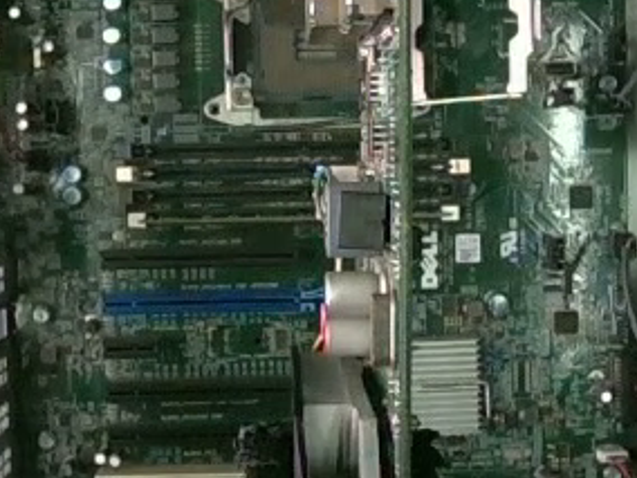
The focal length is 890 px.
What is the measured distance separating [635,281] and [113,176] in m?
0.25

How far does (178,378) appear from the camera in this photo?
0.41 m

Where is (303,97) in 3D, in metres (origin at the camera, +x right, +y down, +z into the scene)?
(-0.007, -0.065, 0.403)

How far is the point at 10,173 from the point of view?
399mm

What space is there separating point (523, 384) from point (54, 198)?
235 mm

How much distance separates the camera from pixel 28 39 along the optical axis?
39.7cm

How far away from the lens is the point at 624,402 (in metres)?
0.42

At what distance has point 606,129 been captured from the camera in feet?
1.35

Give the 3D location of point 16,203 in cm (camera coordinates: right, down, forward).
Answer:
(-13.9, -1.7, 40.3)

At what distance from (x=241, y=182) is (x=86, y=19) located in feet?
0.34

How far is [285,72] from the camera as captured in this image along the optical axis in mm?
402

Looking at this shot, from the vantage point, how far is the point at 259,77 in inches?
15.81

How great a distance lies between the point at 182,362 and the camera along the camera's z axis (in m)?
0.41

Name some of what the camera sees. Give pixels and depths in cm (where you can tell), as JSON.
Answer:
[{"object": "motherboard", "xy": [158, 173], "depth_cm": 40.0}, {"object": "gpu", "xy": [348, 216]}]
